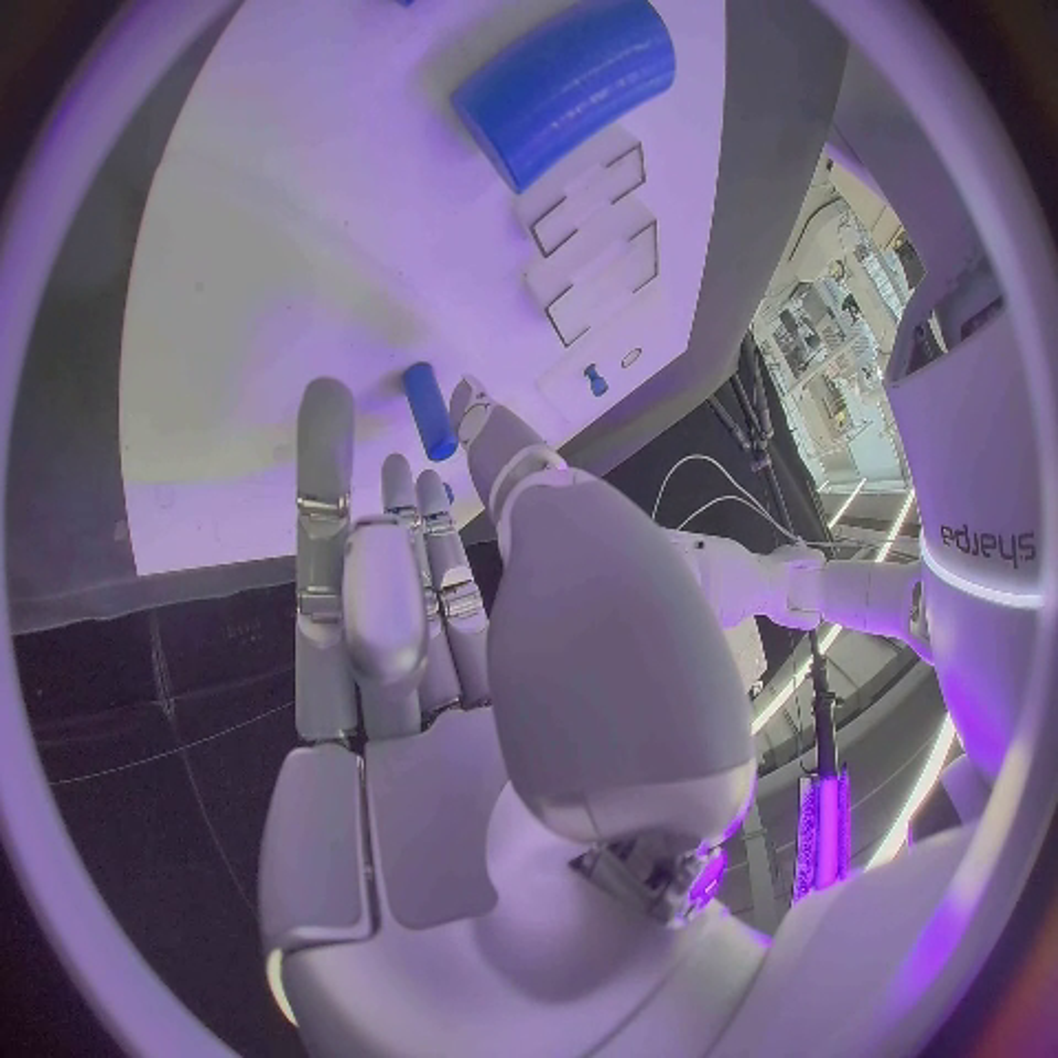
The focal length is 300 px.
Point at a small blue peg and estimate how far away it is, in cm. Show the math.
Location: (430, 411)
Endpoints: (414, 363), (446, 459)
Size in the image = sqrt((446 - 414)^2 + (459 - 363)^2) = 101 px
True size: about 4.4 cm
Depth = focal length * true size / size in the image = 300 * 4.4 / 101 = 13.1 cm
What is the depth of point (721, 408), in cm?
62.5
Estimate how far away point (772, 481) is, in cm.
57.6
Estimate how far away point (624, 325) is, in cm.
19.7
